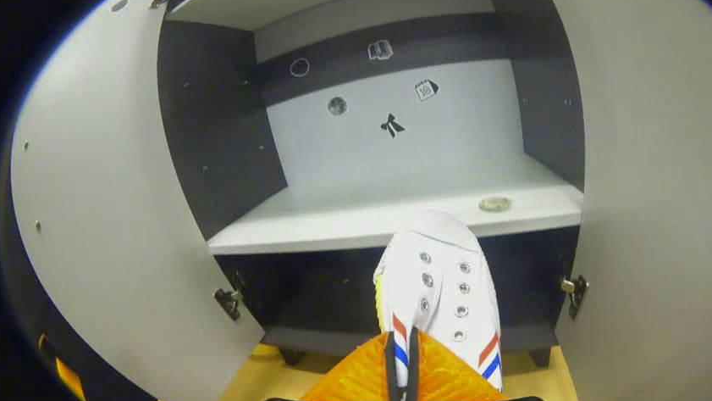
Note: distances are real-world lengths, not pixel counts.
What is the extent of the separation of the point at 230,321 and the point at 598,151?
19.30 inches

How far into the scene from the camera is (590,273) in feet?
0.552

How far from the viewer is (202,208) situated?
13.95 inches

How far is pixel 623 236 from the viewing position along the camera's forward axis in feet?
0.394

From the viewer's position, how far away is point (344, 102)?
1.569 ft

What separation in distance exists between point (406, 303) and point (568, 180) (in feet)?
0.863

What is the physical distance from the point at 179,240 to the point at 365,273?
332mm

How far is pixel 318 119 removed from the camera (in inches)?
19.95

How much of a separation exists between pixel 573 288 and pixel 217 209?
0.484 m

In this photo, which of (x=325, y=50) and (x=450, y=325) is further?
(x=325, y=50)

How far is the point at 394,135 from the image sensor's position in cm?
48.0

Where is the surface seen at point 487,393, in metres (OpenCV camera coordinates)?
(0.044, 0.079, 0.065)

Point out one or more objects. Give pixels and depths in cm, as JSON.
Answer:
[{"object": "open grey shoe cabinet", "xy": [383, 214], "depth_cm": 30.8}]

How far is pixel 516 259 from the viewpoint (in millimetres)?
399

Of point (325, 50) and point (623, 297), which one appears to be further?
point (325, 50)

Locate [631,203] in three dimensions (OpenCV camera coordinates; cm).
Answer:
(17.9, -0.3, 10.9)

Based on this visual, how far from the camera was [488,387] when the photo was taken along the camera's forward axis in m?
0.069

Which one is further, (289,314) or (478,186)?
(289,314)
